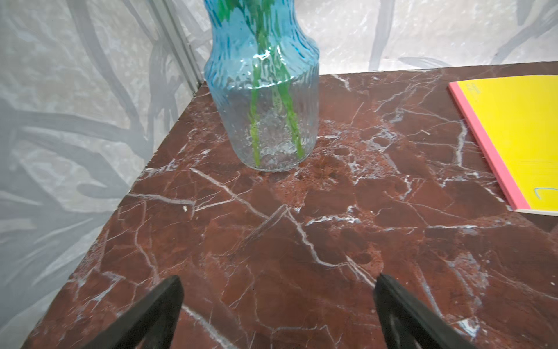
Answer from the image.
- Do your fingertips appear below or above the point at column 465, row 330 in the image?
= above
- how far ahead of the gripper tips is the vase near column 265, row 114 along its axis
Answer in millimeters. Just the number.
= 134
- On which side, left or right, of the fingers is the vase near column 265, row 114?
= left
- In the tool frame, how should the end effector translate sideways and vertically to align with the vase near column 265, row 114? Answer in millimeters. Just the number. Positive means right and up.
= (-12, 50)
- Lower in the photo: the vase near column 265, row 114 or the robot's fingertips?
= the robot's fingertips
